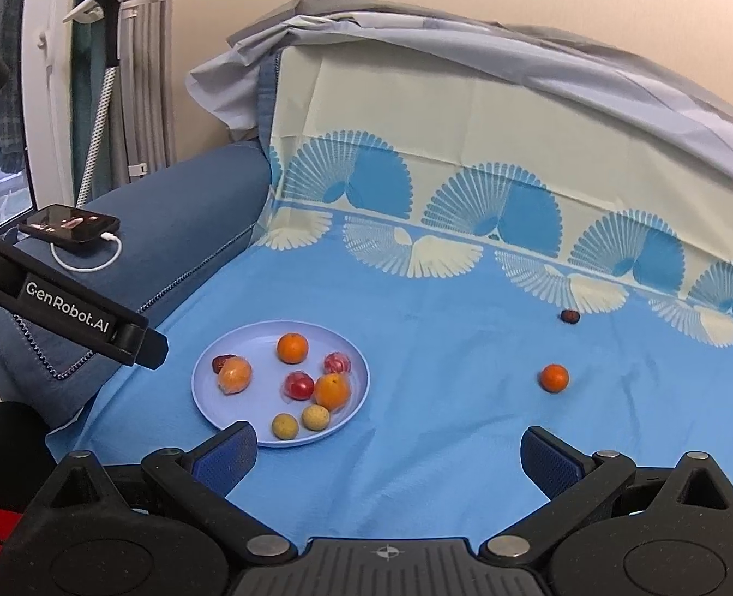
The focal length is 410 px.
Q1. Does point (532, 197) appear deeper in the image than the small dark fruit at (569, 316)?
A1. yep

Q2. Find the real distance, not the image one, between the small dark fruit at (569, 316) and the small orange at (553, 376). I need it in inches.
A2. 6.7in or so.

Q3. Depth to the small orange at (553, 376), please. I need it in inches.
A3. Somewhere near 18.1in.

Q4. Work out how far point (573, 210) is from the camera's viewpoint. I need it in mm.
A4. Depth: 711mm.

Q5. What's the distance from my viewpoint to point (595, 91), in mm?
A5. The camera is 613mm from point (595, 91).

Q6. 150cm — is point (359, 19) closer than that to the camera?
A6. yep

